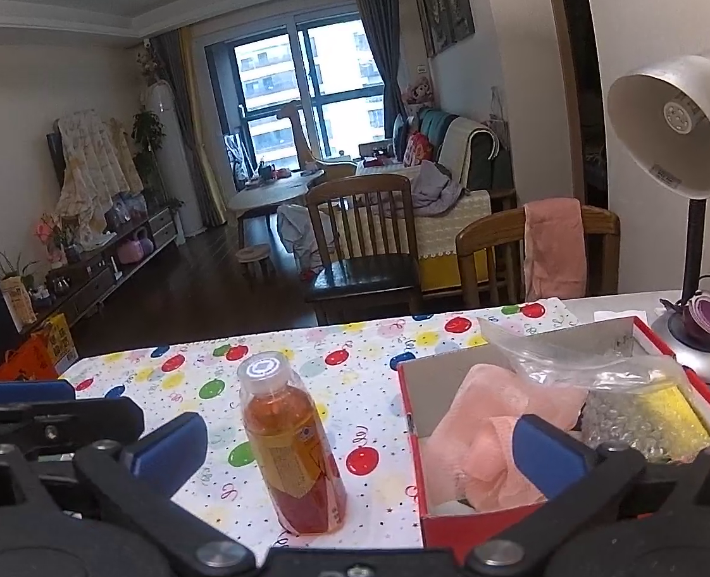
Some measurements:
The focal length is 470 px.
| lens-to-pixel (288, 178) distance | 4.14 m. |
| pixel (544, 0) distance to camera | 1.69 m. |
| camera range to pixel (59, 130) | 3.03 m. |
| depth at pixel (83, 250) | 3.17 m. |
| pixel (216, 541) camera distance | 0.06 m. |
| additional distance pixel (467, 69) beyond pixel (623, 21) | 1.75 m. |
